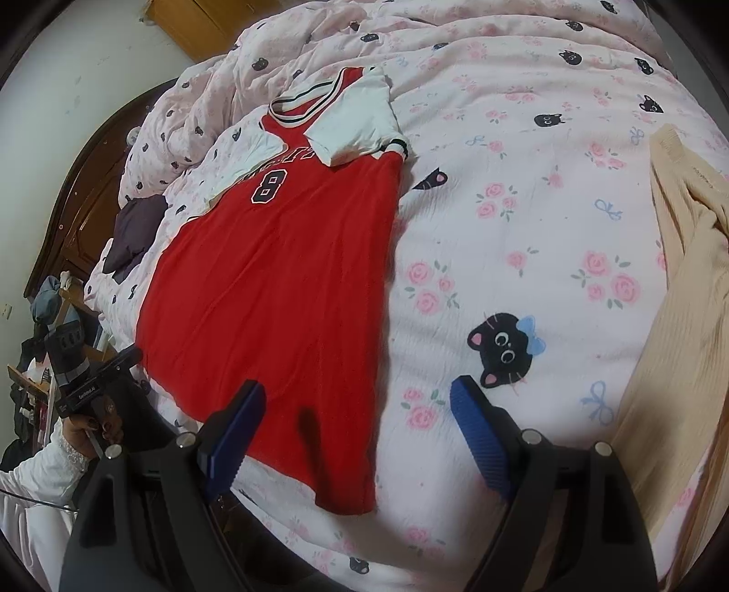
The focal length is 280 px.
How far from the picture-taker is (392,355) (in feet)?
0.414

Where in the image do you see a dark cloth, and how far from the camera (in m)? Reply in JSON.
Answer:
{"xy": [137, 228], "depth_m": 0.479}

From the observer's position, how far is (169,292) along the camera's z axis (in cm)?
26.6

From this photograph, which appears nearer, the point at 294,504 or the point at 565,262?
the point at 565,262

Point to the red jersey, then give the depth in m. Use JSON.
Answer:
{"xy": [274, 283], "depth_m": 0.186}

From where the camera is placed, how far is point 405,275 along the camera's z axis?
14.0 cm

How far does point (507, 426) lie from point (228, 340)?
17.6 centimetres

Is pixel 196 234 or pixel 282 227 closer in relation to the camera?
pixel 282 227

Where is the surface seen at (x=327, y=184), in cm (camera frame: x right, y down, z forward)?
(-2.5, -10.4, 22.4)

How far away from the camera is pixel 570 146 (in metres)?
0.125

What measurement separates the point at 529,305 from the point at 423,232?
7.2 cm

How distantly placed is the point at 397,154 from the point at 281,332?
0.143m

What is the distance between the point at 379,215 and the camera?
155mm

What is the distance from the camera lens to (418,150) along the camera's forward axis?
0.636 feet

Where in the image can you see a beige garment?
(674, 292)

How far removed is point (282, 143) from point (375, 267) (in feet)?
1.014

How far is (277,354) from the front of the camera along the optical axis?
153 mm

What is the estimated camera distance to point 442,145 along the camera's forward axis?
0.601 feet

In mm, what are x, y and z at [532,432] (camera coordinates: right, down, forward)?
(54, 39, 68)

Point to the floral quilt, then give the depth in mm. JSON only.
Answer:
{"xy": [523, 219], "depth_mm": 123}

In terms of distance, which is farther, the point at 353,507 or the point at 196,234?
the point at 196,234
